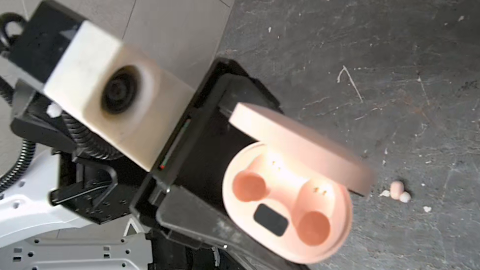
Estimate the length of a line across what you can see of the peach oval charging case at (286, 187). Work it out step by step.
Physical size ≈ 5.7 cm
Edges: (231, 160), (351, 220)
Apparent size = √((351 − 231)² + (220 − 160)²) = 134 px
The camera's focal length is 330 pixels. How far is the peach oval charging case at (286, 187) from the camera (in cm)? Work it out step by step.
Depth = focal length × physical size / apparent size = 330 × 5.7 / 134 = 14.0 cm
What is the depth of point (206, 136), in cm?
17.6
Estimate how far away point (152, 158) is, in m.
0.18
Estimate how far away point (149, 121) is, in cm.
16.5
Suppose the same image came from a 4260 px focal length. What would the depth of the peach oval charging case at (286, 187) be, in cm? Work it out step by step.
Depth = focal length × physical size / apparent size = 4260 × 5.7 / 134 = 181.2 cm
